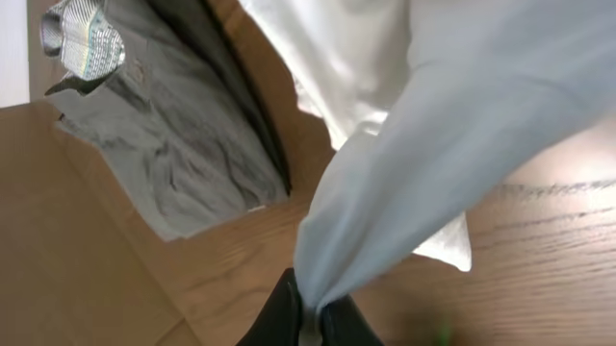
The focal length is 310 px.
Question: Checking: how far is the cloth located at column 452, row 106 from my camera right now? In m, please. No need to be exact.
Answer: About 0.18 m

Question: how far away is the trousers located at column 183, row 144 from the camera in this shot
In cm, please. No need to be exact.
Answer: About 28 cm

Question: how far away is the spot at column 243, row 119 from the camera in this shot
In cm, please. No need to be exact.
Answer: About 28 cm

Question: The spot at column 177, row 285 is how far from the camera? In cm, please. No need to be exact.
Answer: About 64 cm

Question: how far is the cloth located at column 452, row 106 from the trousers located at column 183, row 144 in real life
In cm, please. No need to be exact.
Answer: About 22 cm

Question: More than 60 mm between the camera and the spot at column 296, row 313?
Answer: Yes

